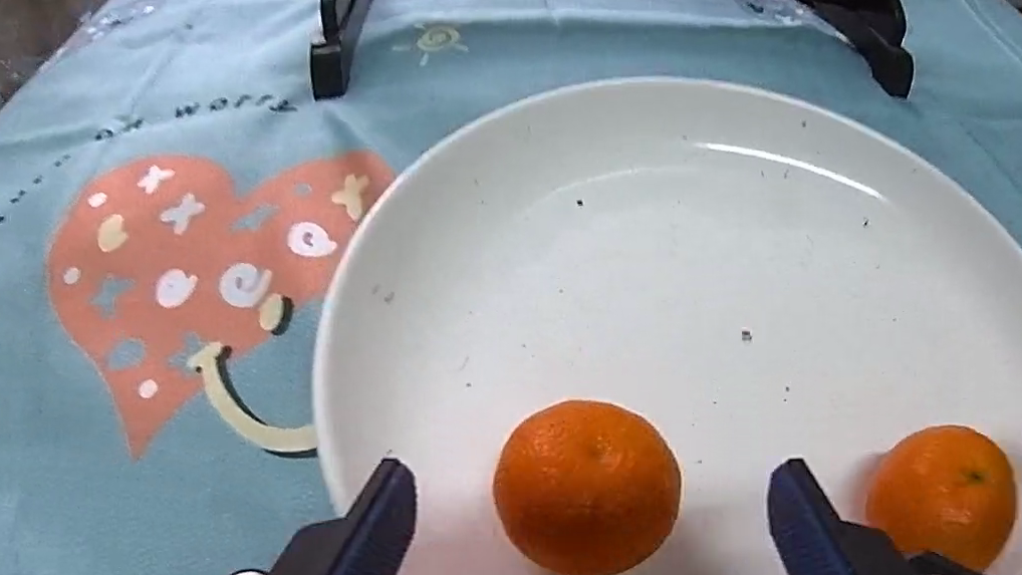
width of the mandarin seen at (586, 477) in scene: 4 cm
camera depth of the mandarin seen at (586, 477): 13 cm
